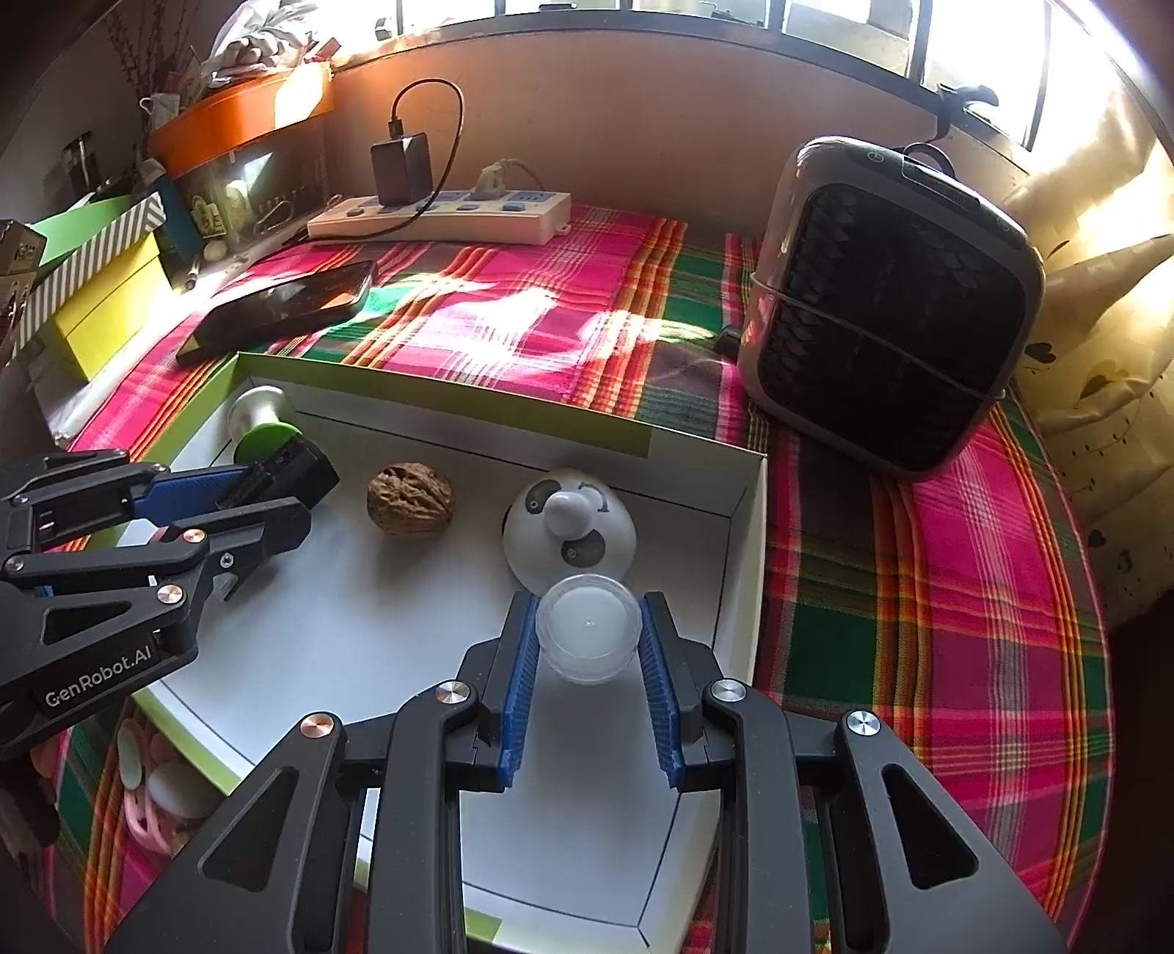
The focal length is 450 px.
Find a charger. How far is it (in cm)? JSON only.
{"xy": [401, 170], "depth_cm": 29.2}
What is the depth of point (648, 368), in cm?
21.3
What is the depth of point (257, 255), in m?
0.362
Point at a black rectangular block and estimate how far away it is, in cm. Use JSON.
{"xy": [294, 470], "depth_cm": 13.5}
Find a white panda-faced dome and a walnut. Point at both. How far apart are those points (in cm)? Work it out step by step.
White panda-faced dome: pixel (569, 529), depth ≈ 13.1 cm
Walnut: pixel (409, 500), depth ≈ 13.4 cm
Difference in the image plane ≈ 5.1 cm
Depth difference = 13.4 - 13.1 = 0.3 cm
Total distance = sqrt(difference in the image plane^2 + depth difference^2) = sqrt(5.1^2 + 0.3^2) = 5.1 cm
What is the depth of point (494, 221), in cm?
29.5
